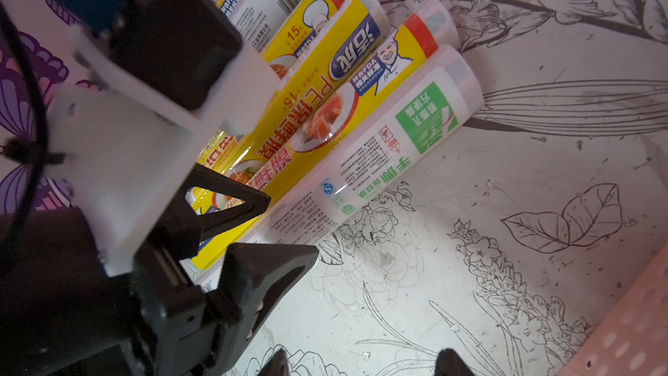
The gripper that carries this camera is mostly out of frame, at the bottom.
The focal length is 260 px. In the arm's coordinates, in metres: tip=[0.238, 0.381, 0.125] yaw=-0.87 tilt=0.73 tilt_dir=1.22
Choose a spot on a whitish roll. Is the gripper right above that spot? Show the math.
Whitish roll: at (380, 163)
Going straight down, the gripper lands at: (425, 311)
Offset right in the picture ≈ -0.019 m
Offset up in the picture ≈ 0.096 m
Picture right, in the arm's axes = (cos(yaw), sin(yaw)) = (cos(-0.87), sin(-0.87)) = (0.645, -0.764)
Picture up, in the arm's axes = (-sin(yaw), cos(yaw)) = (0.764, 0.645)
Move = offset right * picture right + offset up * picture up = -0.019 * (0.645, -0.764) + 0.096 * (0.764, 0.645) = (0.061, 0.076) m
Goal = tip + move = (0.238, 0.381) + (0.061, 0.076) = (0.299, 0.457) m
Distance to move = sqrt(0.061^2 + 0.076^2) = 0.097 m
Lined up (within 0.02 m)? 0.097 >= 0.02, so no
